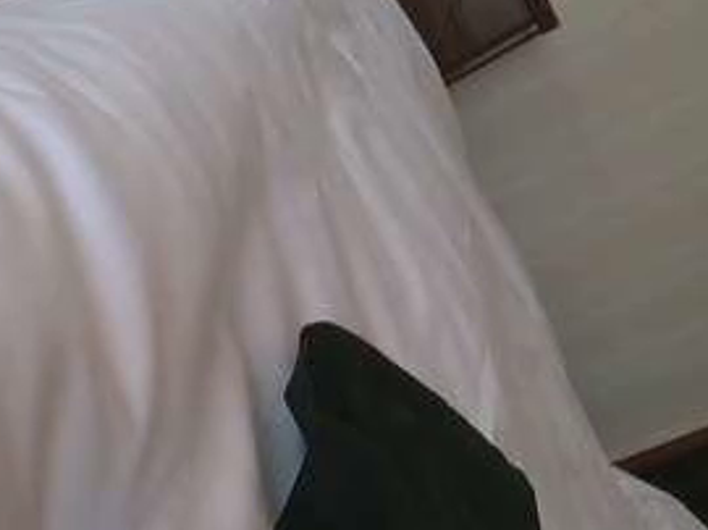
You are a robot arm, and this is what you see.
nearer the camera? the spot at (111, 250) or the spot at (169, 163) The spot at (111, 250).
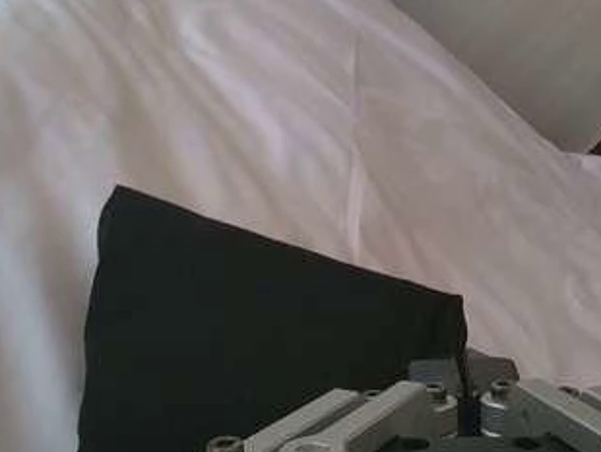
nearer the camera? the spot at (20, 435) or the spot at (574, 350) The spot at (20, 435).
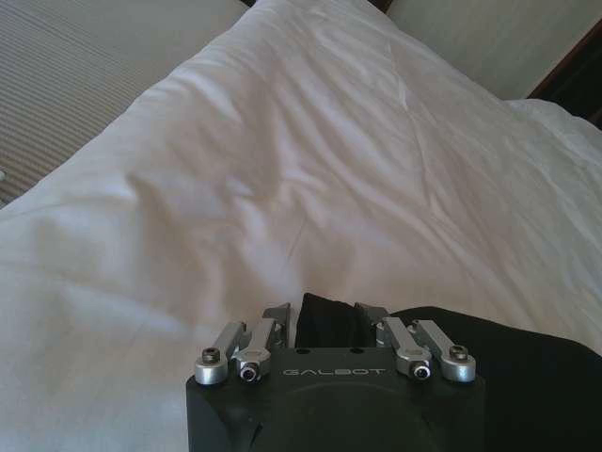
nearer the camera? the spot at (545, 76) or the black cloth at pixel (324, 318) The black cloth at pixel (324, 318).
